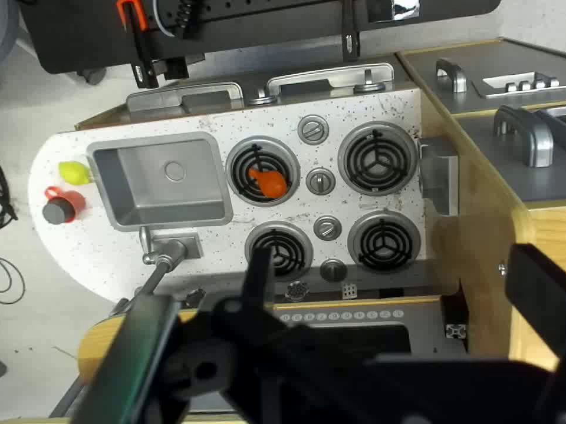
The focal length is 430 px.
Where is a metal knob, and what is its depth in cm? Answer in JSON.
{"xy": [328, 228], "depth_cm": 79.5}
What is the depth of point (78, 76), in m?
1.274
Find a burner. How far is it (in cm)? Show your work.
Pixel: (378, 148)
Edge pixels: (377, 122), (377, 195)
Size in the image = 195 - 122 = 73 px
Real size ≈ 12.7 cm
Distance = focal length × real size / size in the image = 430 × 12.7 / 73 = 74.8 cm
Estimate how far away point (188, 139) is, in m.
0.757
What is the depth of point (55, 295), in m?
1.701
